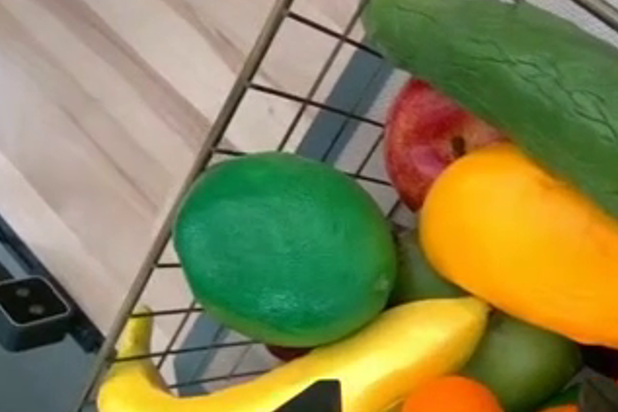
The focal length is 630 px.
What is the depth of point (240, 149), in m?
0.379
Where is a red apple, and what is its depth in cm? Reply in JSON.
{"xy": [431, 133], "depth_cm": 24.9}
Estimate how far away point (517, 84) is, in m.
0.181
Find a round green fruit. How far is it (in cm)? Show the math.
Location: (285, 248)
Edges: (185, 200), (384, 300)
Apparent size = √((384 - 185)² + (300 - 200)²) = 223 px
Physical size ≈ 7.9 cm
Depth = focal length × physical size / apparent size = 630 × 7.9 / 223 = 22.3 cm
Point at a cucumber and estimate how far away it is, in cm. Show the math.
Location: (611, 122)
Edges: (533, 156), (611, 44)
Apparent size = √((611 - 533)² + (156 - 44)²) = 136 px
Physical size ≈ 3.6 cm
Depth = focal length × physical size / apparent size = 630 × 3.6 / 136 = 16.7 cm
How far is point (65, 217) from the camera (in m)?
0.460
